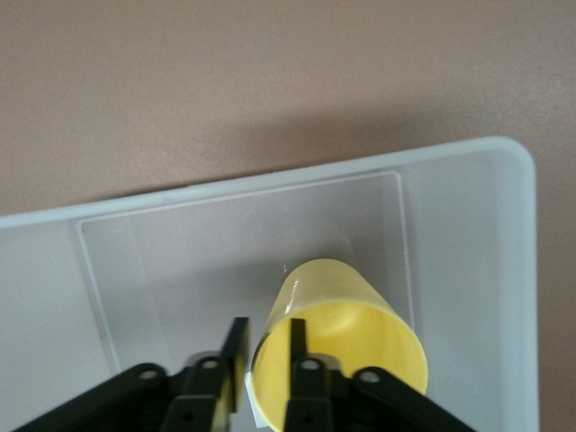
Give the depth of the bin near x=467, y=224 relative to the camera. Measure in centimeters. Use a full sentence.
The camera sees the bin near x=467, y=224 at a depth of 22.6 cm.
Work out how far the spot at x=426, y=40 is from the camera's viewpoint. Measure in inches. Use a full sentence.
In camera coordinates, the spot at x=426, y=40 has a depth of 8.1 in.
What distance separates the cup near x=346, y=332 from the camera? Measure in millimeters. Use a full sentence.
In camera coordinates, the cup near x=346, y=332 has a depth of 225 mm.
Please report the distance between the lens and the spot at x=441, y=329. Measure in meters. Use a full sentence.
The estimated depth of the spot at x=441, y=329 from the camera is 0.240 m.
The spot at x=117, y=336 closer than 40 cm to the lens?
yes
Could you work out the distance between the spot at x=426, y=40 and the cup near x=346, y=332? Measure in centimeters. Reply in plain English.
Straight-line distance, the spot at x=426, y=40 to the cup near x=346, y=332: 18.6 cm.
